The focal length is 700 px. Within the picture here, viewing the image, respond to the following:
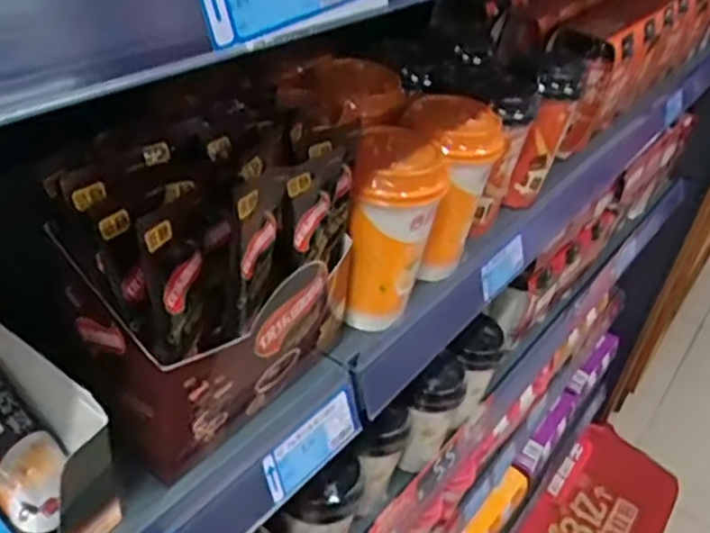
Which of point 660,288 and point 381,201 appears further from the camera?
point 660,288

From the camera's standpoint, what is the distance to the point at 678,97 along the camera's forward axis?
1.131m

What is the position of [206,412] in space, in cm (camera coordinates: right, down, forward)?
(-8.2, 8.1, 38.6)

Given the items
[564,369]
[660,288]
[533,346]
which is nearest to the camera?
[533,346]

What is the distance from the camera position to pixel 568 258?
1.008m

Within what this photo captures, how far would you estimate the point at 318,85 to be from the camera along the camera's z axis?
1.878ft

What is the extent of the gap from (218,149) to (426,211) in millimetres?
147

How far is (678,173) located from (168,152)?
4.518 ft

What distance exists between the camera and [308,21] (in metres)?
0.265

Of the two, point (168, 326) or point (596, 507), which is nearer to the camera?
point (168, 326)

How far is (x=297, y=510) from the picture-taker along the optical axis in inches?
23.39

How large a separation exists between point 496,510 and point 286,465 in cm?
93.7

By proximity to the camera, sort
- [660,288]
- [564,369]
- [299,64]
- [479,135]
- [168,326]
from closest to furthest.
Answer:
[168,326]
[479,135]
[299,64]
[564,369]
[660,288]

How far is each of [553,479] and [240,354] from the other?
1.583m

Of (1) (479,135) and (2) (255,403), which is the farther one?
(1) (479,135)

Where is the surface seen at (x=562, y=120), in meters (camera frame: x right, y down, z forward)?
(0.203, -0.143, 0.679)

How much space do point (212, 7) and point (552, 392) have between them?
141.9cm

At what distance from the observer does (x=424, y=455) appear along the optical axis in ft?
2.549

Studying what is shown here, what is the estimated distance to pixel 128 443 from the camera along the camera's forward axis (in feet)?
1.307

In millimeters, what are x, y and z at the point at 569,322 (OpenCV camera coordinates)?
(350, 92, 1134)

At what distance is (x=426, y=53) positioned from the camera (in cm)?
63.0

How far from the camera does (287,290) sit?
0.393m
